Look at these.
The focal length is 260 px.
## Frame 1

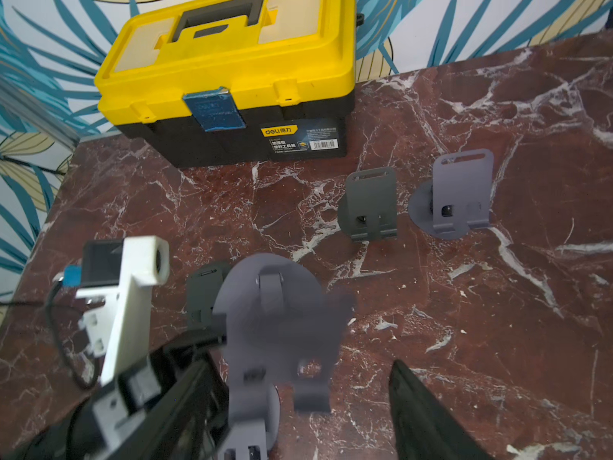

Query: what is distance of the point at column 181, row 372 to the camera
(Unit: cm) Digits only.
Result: 15
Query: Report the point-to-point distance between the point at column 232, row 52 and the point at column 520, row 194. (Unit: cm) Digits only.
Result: 40
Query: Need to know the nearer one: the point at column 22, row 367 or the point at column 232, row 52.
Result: point at column 232, row 52
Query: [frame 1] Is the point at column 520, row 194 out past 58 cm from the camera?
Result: nope
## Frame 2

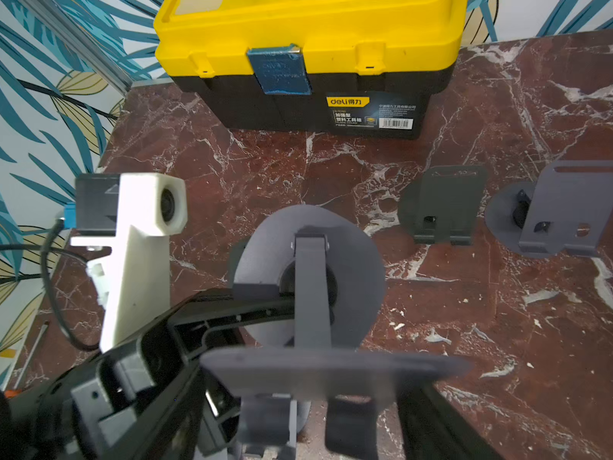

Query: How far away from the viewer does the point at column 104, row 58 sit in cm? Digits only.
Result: 57
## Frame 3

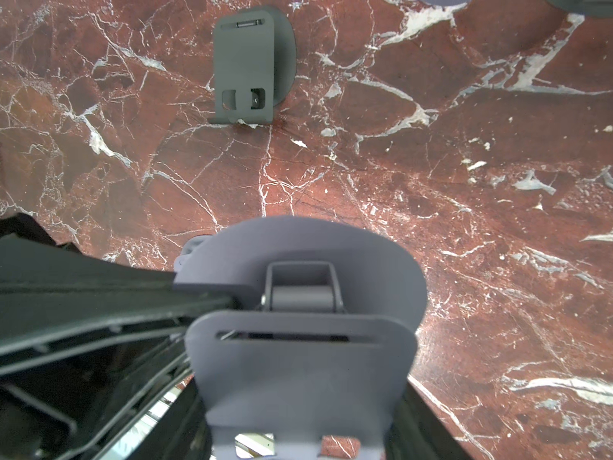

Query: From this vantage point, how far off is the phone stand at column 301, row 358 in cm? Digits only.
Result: 7
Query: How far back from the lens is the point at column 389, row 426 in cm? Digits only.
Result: 8
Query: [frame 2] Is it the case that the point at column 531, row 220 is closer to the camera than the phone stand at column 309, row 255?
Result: nope
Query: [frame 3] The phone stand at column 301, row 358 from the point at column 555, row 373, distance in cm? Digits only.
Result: 25
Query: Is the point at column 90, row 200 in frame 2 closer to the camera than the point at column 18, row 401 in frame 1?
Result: yep
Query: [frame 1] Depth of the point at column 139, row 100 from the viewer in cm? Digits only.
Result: 34
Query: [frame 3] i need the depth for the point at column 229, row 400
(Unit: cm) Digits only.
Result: 7
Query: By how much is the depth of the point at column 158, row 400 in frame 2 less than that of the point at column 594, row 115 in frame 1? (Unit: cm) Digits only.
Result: 30
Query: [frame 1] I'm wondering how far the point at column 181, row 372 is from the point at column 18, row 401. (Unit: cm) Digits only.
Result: 46
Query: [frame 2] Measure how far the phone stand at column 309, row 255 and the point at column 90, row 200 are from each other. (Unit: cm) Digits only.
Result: 12
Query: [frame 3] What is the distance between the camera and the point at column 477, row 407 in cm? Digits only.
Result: 23
